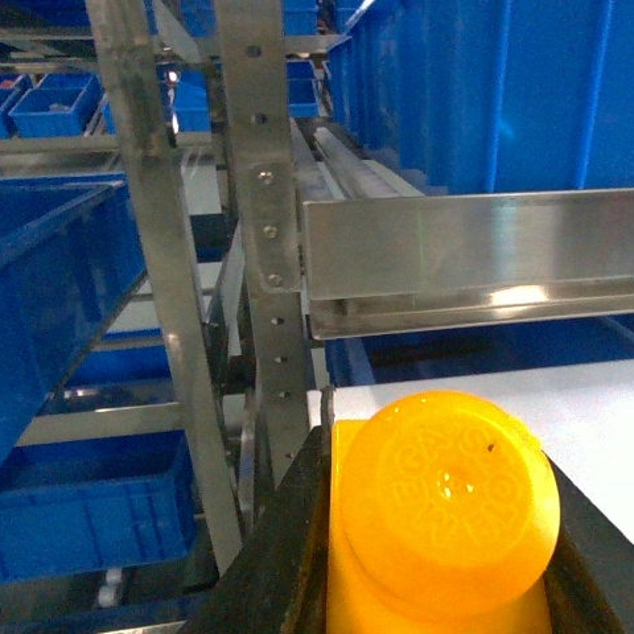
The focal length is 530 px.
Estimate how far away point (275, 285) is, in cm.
51.6
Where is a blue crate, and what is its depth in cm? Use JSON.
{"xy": [87, 505], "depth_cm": 76.8}
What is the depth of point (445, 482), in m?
0.066
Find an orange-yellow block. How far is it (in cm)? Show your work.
Position in the image: (447, 498)
Edges: (330, 512), (559, 512)
Apparent size = 559 - 330 = 229 px
Real size: about 3.0 cm
Depth = focal length * real size / apparent size = 530 * 3.0 / 229 = 6.9 cm
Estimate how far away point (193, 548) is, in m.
0.879
